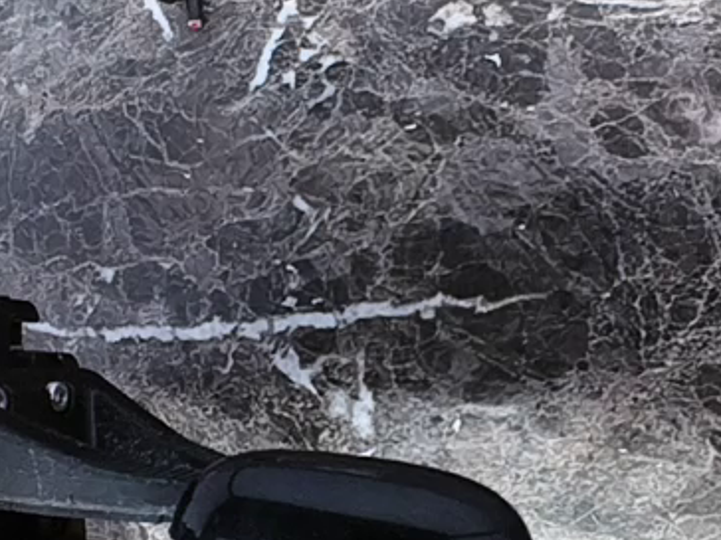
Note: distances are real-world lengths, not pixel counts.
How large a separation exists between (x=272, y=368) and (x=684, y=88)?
0.16 m

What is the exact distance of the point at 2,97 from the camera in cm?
31.6

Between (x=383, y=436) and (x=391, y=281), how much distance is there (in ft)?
0.16

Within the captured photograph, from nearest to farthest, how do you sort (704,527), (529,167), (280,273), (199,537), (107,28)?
1. (199,537)
2. (704,527)
3. (529,167)
4. (280,273)
5. (107,28)

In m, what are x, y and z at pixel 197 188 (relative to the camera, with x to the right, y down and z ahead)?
(-0.062, -0.031, 0.253)

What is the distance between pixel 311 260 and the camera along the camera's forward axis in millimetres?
229

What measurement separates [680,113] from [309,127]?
124 mm

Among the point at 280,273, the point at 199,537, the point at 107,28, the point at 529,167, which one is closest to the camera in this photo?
the point at 199,537

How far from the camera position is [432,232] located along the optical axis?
0.21 metres

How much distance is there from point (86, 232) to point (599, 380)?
0.21m

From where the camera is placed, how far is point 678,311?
0.18m

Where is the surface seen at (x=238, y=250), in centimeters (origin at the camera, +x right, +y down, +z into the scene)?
(-4.4, -0.7, 24.2)

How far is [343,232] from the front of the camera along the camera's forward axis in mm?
225

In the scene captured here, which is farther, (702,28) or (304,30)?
(304,30)

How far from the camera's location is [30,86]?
306 millimetres

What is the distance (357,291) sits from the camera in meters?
0.22

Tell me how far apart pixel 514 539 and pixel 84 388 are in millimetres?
108

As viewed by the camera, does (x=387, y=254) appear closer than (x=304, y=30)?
Yes

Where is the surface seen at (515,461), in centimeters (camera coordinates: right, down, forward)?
(4.6, 5.8, 19.4)

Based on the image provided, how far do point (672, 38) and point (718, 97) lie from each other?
0.079 ft

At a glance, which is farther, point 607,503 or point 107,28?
point 107,28

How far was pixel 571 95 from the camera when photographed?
19.9 centimetres

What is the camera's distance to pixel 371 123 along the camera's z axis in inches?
8.89
